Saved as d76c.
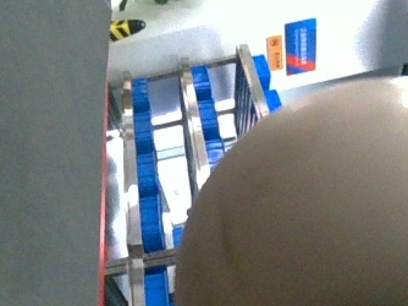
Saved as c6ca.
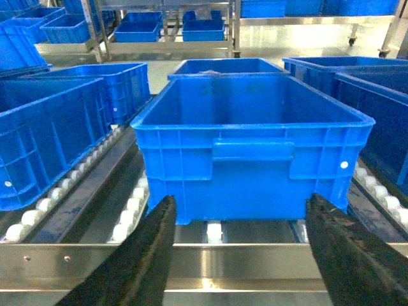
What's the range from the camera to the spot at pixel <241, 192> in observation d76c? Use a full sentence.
Looking through the camera, the spot at pixel <241, 192> in observation d76c is about 65 mm away.
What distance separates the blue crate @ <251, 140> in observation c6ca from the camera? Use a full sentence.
From the lens, the blue crate @ <251, 140> in observation c6ca is about 328 mm away.
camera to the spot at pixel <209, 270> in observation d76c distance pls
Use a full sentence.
The camera sees the spot at pixel <209, 270> in observation d76c at a depth of 65 mm.
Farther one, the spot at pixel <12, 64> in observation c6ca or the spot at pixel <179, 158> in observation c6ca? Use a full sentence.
Of the pair the spot at pixel <12, 64> in observation c6ca and the spot at pixel <179, 158> in observation c6ca, the one farther out is the spot at pixel <12, 64> in observation c6ca.
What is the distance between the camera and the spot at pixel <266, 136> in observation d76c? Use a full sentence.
The spot at pixel <266, 136> in observation d76c is at a depth of 68 mm.
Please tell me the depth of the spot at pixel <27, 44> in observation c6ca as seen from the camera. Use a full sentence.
The spot at pixel <27, 44> in observation c6ca lies at roughly 1012 mm from the camera.
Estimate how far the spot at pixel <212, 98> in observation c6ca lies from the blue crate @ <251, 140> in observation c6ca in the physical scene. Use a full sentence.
Measured in 3D, the distance from the blue crate @ <251, 140> in observation c6ca to the spot at pixel <212, 98> in observation c6ca is 430 mm.
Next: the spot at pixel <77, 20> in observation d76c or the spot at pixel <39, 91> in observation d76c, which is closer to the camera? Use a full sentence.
Measured from the camera, the closer of the spot at pixel <77, 20> in observation d76c and the spot at pixel <39, 91> in observation d76c is the spot at pixel <39, 91> in observation d76c.
